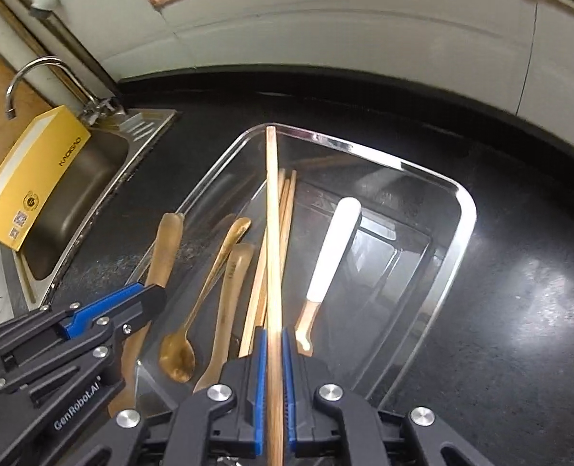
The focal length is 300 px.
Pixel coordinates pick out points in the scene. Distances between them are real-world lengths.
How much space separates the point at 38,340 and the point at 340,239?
213 mm

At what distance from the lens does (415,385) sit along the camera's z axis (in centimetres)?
16.3

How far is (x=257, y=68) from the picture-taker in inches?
13.50

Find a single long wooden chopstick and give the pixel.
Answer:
[272, 219]

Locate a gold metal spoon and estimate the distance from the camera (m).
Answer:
(180,353), 0.211 m

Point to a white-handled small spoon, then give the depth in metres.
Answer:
(333,248), 0.217 metres

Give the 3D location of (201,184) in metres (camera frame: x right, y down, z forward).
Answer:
(-0.074, -0.043, 0.244)

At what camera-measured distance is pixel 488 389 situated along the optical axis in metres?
0.14

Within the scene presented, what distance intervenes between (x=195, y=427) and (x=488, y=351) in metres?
0.20

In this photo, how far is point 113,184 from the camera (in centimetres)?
36.5

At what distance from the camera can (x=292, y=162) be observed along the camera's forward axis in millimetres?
265

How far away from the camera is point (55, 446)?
56 mm

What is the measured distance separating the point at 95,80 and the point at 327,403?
2.666 feet

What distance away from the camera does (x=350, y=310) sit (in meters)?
0.20

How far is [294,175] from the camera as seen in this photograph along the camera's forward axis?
0.871 feet

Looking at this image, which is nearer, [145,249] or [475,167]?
[475,167]

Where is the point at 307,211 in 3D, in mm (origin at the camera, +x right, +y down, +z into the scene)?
(17, -18, 250)

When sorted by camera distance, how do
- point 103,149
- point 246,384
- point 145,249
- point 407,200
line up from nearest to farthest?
point 246,384
point 407,200
point 145,249
point 103,149

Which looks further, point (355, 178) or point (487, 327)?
point (355, 178)

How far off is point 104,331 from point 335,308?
15.2 centimetres
